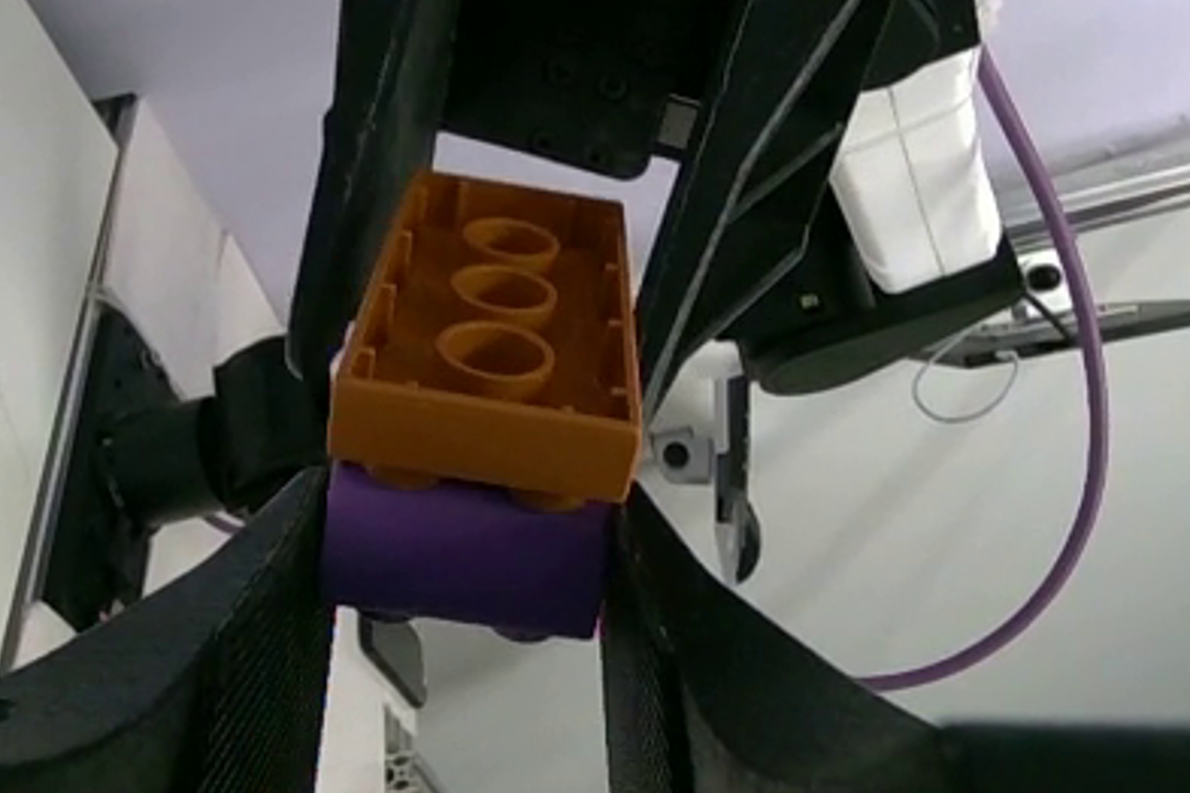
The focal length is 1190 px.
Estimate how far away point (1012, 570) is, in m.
1.572
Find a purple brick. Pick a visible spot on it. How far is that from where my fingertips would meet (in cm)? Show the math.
Where the fingertips would meet: at (469, 493), depth ≈ 14.9 cm
Purple brick: at (464, 549), depth ≈ 12.9 cm
Forward = object depth - fingertip depth = 12.9 - 14.9 = -2.0 cm
Right of the fingertips ≈ 0.0 cm
Down from the fingertips ≈ 0.4 cm
Total distance = sqrt(forward^2 + right^2 + down^2) = sqrt((-2.0)^2 + 0.0^2 + 0.4^2) = 2.0 cm
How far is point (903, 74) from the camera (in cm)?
36.7
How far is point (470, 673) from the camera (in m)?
1.598
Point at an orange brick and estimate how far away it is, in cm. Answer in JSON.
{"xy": [485, 325], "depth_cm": 13.8}
